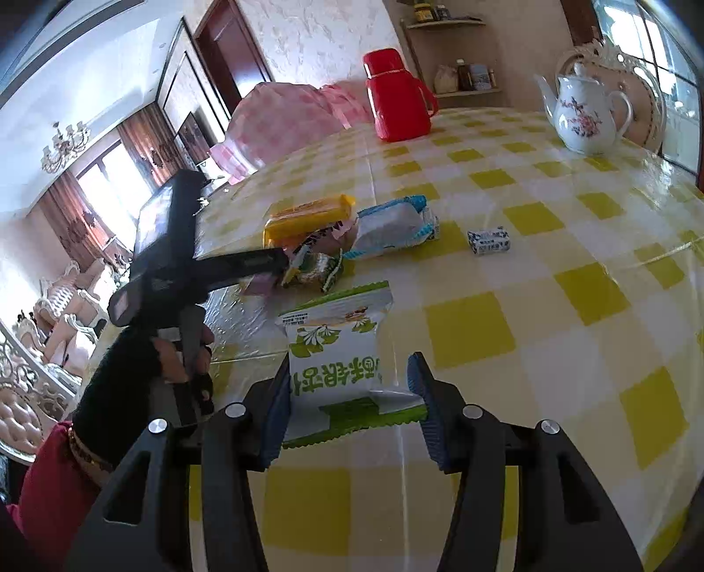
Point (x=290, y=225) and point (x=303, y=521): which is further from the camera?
Seen from the camera, of point (x=290, y=225) and point (x=303, y=521) the further one is point (x=290, y=225).
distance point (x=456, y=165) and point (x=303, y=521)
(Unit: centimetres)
The actual distance between point (x=456, y=165) and point (x=303, y=521) is close to 45.4 centimetres.
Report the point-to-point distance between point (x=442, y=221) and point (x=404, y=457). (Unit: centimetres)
Between point (x=442, y=221) and point (x=404, y=457), the distance is 22.8 centimetres.
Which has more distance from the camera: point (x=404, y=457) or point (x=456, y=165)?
Comparing point (x=456, y=165) with point (x=404, y=457), the object at greater depth is point (x=456, y=165).
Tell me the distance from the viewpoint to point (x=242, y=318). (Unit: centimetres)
Looking through the camera, point (x=242, y=318) is about 26.0 centimetres away.
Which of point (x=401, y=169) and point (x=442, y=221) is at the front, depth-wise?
The nearer to the camera, of point (x=401, y=169) and point (x=442, y=221), is point (x=442, y=221).
